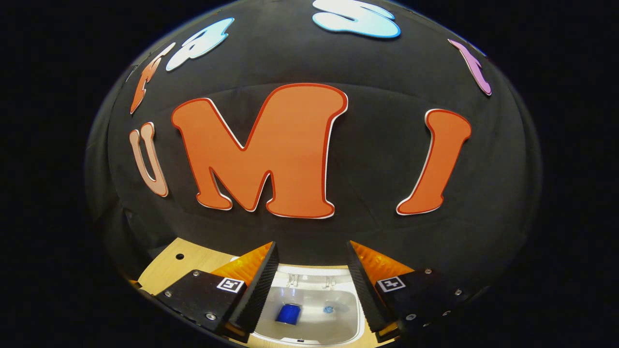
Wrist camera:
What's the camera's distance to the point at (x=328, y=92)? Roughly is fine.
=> 0.21m
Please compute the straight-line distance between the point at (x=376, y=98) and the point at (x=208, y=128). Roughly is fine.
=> 0.31m
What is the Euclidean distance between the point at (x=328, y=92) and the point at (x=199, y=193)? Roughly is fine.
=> 0.39m
